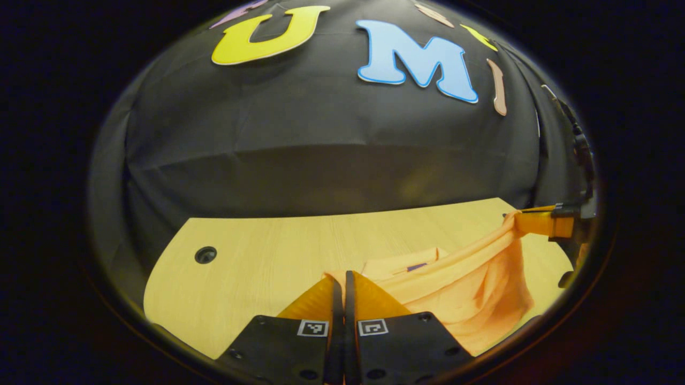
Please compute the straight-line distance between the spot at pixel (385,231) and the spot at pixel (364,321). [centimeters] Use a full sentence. The vector from the spot at pixel (385,231) to the spot at pixel (364,321) has a length of 31 cm.
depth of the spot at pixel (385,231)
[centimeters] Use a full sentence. In camera coordinates, the spot at pixel (385,231) has a depth of 36 cm.
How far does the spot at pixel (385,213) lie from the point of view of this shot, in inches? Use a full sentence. In this image, the depth of the spot at pixel (385,213) is roughly 17 in.
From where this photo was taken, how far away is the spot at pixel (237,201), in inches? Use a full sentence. Along the camera's viewing axis, the spot at pixel (237,201) is 15 in out.
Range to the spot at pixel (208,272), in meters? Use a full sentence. The estimated depth of the spot at pixel (208,272) from the camera is 0.21 m.
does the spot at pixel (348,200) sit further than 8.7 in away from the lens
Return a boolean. true
